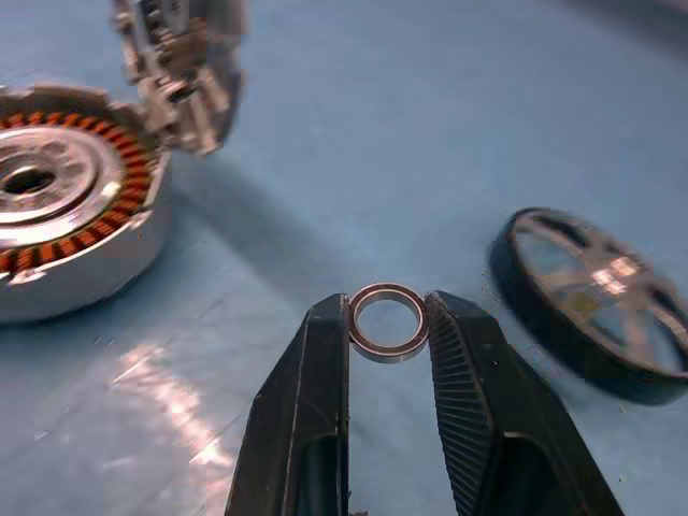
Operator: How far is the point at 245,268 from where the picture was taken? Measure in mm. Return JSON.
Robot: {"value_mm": 168}
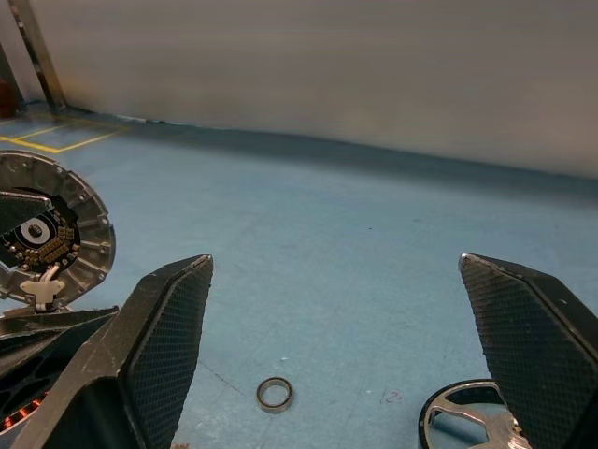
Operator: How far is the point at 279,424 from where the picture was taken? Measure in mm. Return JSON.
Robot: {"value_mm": 188}
